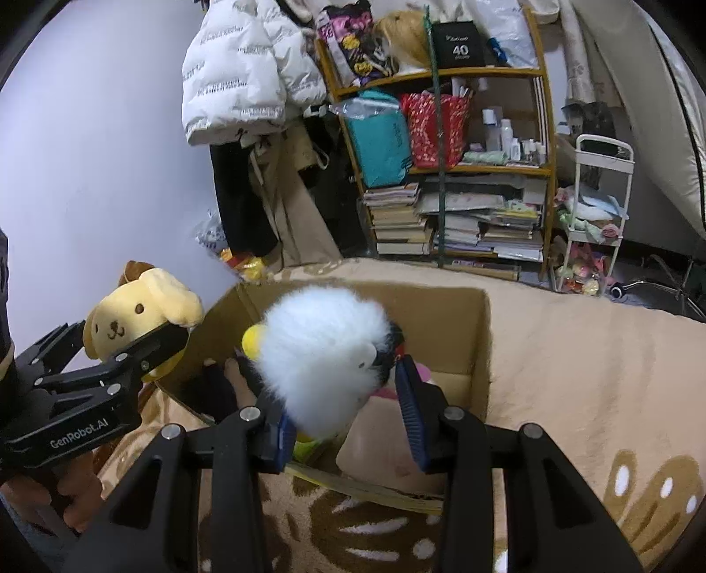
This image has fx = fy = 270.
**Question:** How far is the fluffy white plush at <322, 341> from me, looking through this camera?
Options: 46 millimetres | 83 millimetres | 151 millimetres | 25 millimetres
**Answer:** 83 millimetres

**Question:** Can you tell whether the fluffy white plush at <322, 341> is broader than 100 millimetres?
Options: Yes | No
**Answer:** No

